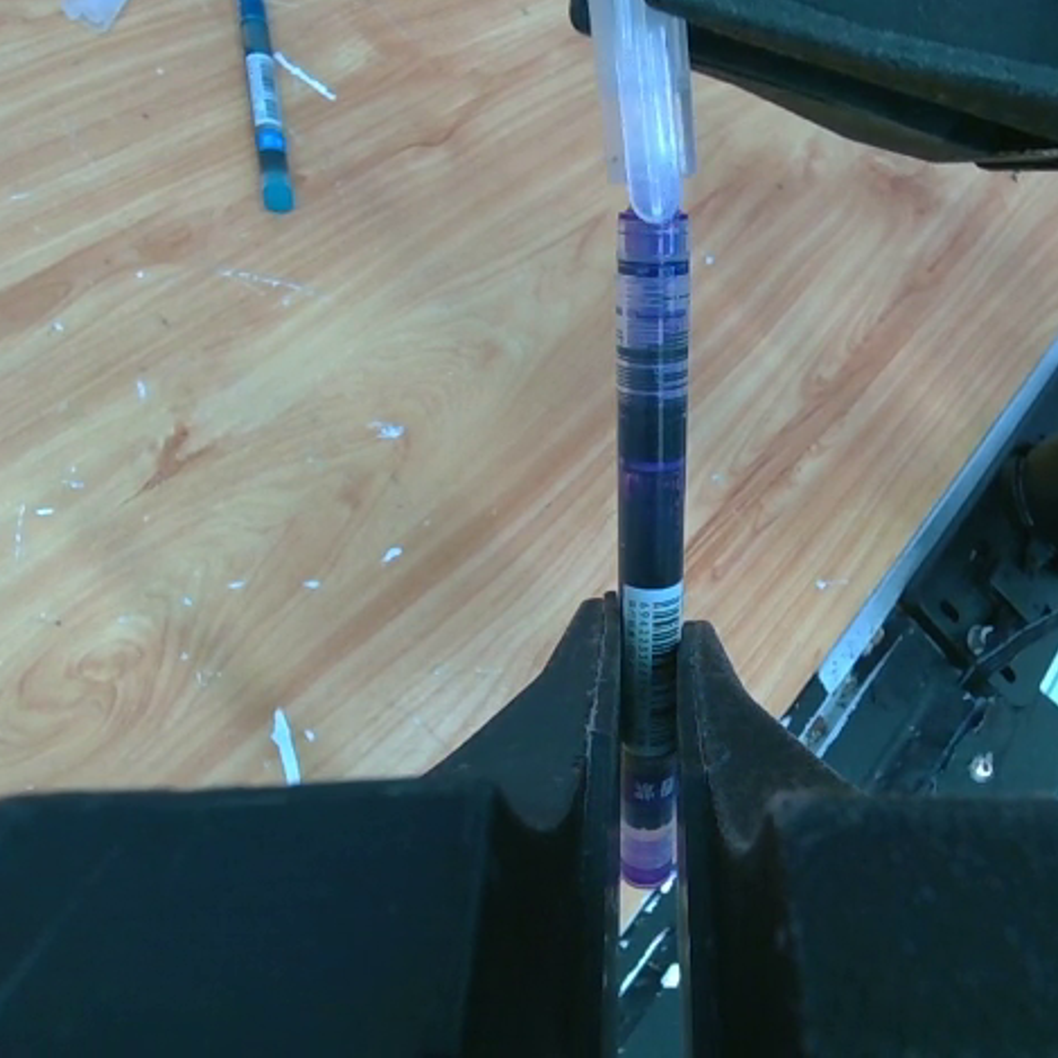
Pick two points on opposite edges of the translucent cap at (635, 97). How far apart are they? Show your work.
Real size ≈ 1.0 cm
Opposite edges: (603, 101), (690, 91)
Size in the image = √((690 − 603)² + (101 − 91)²) = 88 px
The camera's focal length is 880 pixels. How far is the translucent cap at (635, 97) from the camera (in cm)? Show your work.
Depth = focal length × real size ÷ size in the image = 880 × 1.0 ÷ 88 = 10.0 cm
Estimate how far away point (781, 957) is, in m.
0.03
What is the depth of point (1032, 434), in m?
0.42
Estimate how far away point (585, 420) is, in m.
0.33
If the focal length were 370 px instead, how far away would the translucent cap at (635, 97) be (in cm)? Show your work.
Depth = focal length × real size ÷ size in the image = 370 × 1.0 ÷ 88 = 4.2 cm
